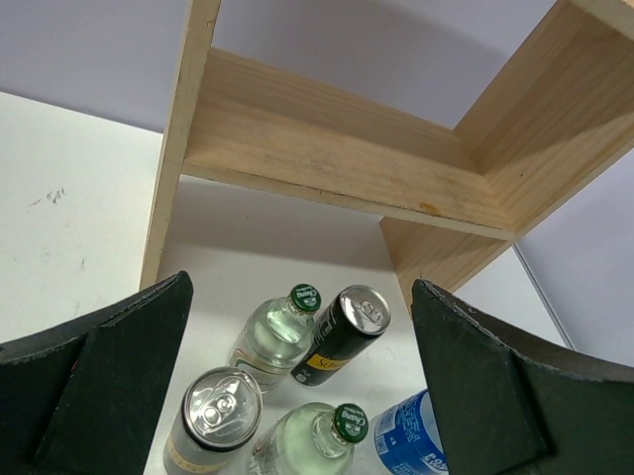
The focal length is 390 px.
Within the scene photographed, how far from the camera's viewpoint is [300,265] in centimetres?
57.0

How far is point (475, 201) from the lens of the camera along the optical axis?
0.45 m

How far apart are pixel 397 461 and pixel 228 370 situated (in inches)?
6.67

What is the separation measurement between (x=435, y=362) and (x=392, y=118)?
0.43 meters

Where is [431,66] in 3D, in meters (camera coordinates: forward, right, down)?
(0.602, 0.181, -0.272)

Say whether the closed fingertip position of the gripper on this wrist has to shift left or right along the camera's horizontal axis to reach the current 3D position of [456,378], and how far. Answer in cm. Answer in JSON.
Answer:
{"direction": "right", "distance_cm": 4.3}

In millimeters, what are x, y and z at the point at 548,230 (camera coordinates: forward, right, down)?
(867, 525, -23)

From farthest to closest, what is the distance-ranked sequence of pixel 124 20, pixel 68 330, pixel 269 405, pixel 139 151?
pixel 139 151 → pixel 124 20 → pixel 269 405 → pixel 68 330

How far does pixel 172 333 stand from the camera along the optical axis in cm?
13.2

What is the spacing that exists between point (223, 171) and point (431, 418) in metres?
0.25

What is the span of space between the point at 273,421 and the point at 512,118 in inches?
17.79

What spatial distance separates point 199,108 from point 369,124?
0.21 m

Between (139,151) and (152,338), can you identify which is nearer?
(152,338)

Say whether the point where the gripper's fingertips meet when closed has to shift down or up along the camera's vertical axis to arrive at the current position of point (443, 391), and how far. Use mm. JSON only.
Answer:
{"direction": "down", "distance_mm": 27}

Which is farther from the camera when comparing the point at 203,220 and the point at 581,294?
the point at 581,294

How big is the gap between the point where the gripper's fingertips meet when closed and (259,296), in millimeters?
368

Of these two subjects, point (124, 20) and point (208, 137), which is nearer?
point (208, 137)

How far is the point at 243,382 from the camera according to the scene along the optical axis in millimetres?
279

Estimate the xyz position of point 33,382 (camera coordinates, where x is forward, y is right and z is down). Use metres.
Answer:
(0.067, -0.049, 0.025)

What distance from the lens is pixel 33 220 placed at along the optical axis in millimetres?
443

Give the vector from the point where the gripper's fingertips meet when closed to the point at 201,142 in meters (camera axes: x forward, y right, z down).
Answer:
(0.170, -0.088, -0.098)

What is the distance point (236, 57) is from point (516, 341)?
17.04 inches

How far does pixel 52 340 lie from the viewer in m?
0.08

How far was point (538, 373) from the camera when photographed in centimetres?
6.6

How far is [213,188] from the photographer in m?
0.59

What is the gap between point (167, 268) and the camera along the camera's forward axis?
47.7 cm

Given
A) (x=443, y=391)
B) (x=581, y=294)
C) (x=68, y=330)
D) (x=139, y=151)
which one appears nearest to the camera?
(x=68, y=330)
